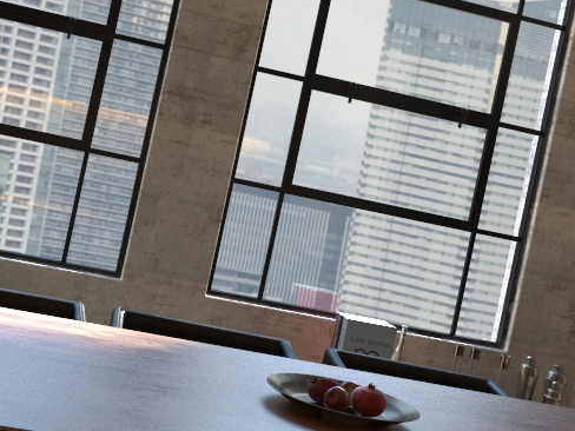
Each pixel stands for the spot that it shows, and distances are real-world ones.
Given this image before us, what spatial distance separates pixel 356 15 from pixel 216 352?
2882 millimetres

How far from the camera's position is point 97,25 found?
215 inches

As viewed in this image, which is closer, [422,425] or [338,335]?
[422,425]

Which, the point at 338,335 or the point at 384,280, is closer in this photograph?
the point at 338,335

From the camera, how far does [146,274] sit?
5.58 meters

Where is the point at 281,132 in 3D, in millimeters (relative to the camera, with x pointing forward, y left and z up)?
(5748, 36, 458)

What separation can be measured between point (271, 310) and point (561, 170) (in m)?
1.86

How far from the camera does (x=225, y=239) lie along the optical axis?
18.8 ft

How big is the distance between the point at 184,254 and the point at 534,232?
202 cm

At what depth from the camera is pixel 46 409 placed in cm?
235

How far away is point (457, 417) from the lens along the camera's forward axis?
328 centimetres

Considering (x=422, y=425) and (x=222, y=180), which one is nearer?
(x=422, y=425)

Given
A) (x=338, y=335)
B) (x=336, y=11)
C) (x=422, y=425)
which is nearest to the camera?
(x=422, y=425)

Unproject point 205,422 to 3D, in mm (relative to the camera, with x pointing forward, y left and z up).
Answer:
(2549, 198, -495)

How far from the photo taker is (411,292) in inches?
237

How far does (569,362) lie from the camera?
6.20 meters

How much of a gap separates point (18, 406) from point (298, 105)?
3647mm

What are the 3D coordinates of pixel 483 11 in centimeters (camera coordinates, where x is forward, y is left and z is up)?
(594, -112, 117)

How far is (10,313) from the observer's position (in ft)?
10.9

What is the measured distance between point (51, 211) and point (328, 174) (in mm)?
1528

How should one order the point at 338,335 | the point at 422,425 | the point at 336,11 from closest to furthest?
the point at 422,425, the point at 338,335, the point at 336,11

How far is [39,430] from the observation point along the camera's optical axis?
2183 millimetres

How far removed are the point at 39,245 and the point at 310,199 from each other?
150 centimetres
